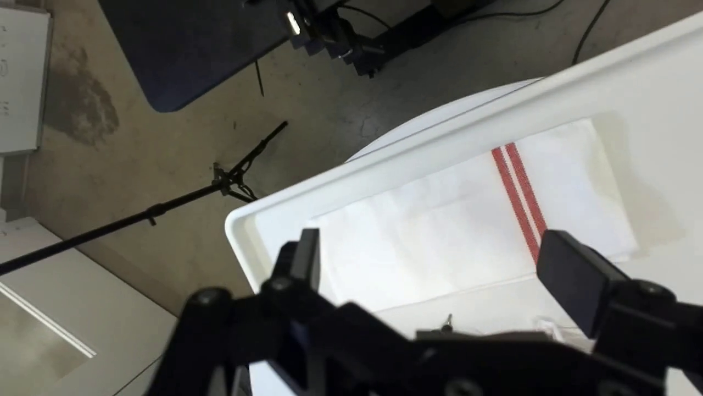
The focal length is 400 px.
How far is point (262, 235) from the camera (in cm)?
56.5
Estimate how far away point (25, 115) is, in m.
1.63
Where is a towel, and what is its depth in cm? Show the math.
Pixel: (438, 238)
Endpoints: (329, 281), (616, 185)
Span in the image = sqrt((616 - 329)^2 + (281 - 185)^2) = 303 px
Actual span: about 35.4 cm
Depth = focal length * actual span / span in the image = 400 * 35.4 / 303 = 46.7 cm
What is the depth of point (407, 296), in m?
0.52
